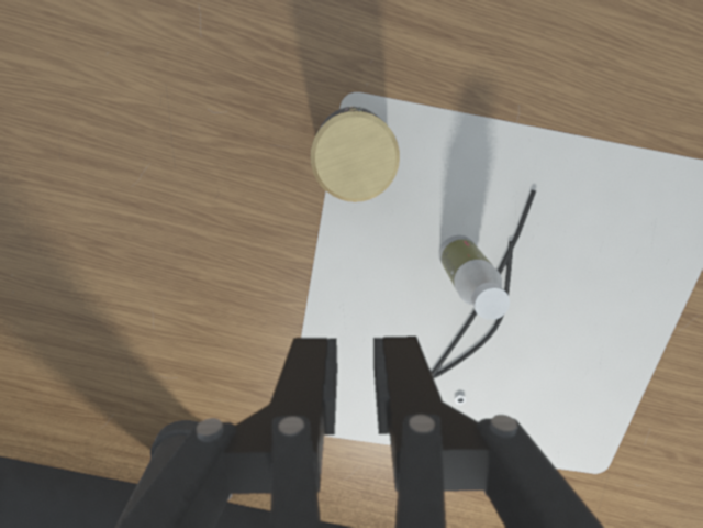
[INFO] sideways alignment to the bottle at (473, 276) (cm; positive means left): -11.1
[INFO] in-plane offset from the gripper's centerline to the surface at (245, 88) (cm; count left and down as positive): (+10.6, -5.5)
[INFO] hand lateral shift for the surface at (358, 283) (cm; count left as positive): -0.8
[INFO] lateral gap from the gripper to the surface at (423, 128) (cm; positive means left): -7.3
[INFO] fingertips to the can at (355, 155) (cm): 28.5
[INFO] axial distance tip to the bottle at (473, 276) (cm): 28.9
